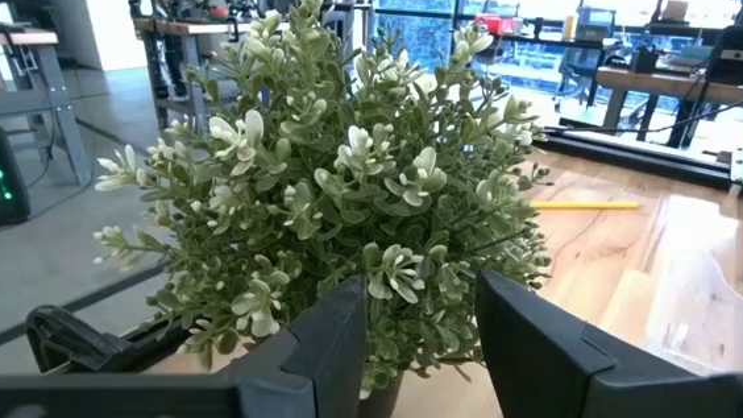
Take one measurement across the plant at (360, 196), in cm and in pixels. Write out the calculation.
True size ≈ 14.8 cm
Opposite edges: (188, 351), (490, 79)
Size in the image = sqrt((490 - 188)^2 + (351 - 79)^2) = 406 px
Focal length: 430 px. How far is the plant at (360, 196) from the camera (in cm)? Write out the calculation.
Distance from the camera = focal length * true size / size in the image = 430 * 14.8 / 406 = 15.7 cm
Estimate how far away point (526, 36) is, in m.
3.878
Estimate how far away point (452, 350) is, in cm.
14.9
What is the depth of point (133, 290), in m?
1.605
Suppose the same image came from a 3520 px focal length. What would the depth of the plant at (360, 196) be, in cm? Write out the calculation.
Distance from the camera = focal length * true size / size in the image = 3520 * 14.8 / 406 = 128.3 cm
